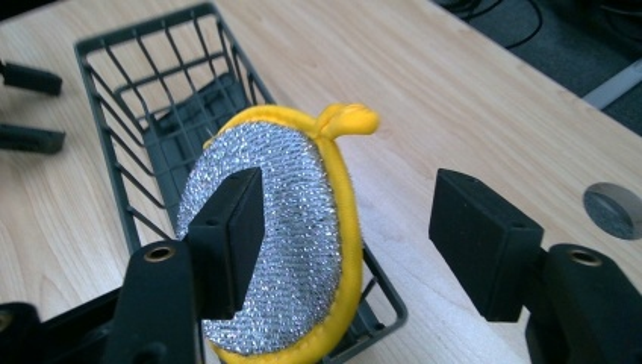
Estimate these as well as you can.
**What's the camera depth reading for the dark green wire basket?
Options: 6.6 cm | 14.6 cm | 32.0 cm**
32.0 cm

